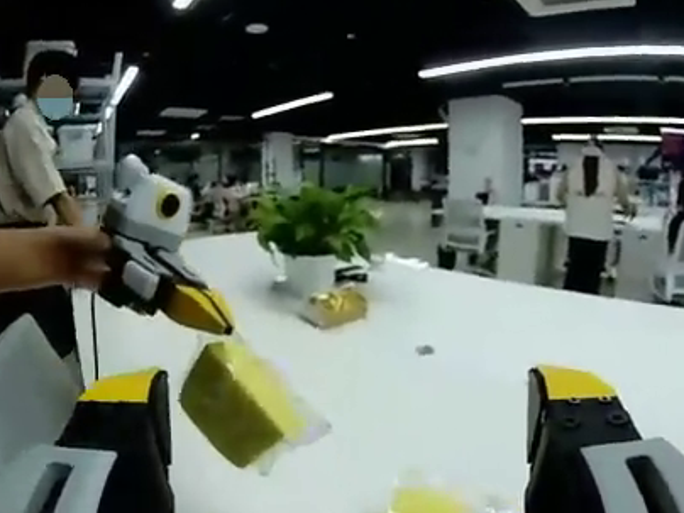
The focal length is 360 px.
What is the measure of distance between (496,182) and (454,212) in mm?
2002

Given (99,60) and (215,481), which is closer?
(215,481)

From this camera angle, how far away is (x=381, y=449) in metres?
0.42

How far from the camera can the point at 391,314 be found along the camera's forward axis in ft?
2.94

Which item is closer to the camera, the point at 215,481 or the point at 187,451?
the point at 215,481

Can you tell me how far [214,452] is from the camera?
0.40 meters

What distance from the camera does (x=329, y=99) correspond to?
539.5 cm

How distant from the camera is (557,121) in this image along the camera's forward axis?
484.0 centimetres

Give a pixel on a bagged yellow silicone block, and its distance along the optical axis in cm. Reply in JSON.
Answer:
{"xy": [241, 403], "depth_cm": 22.1}

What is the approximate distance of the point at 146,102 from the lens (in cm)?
473.4

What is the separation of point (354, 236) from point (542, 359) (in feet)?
1.95

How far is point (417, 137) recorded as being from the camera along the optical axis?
215.78 inches

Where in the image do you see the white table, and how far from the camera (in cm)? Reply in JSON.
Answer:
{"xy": [598, 342], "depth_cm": 62.2}

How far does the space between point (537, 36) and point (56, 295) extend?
4176mm

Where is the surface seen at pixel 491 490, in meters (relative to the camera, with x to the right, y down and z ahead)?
(0.169, 0.276, 0.323)

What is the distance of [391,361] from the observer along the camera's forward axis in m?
0.66

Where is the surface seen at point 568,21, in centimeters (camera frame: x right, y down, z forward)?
(209.8, -209.9, 226.5)

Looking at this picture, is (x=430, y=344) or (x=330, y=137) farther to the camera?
(x=330, y=137)

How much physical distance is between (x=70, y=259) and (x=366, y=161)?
5589 millimetres
